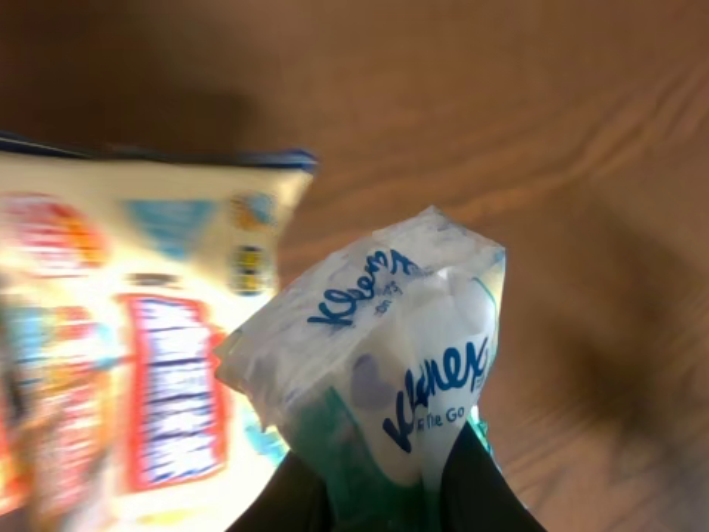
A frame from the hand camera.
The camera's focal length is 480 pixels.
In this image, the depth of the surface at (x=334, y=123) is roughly 279 mm.
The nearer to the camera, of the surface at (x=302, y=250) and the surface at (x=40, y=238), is the surface at (x=40, y=238).
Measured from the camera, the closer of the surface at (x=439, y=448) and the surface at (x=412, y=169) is the surface at (x=439, y=448).
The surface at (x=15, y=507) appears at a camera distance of 197 mm.
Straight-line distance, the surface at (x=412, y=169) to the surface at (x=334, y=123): 56 mm.
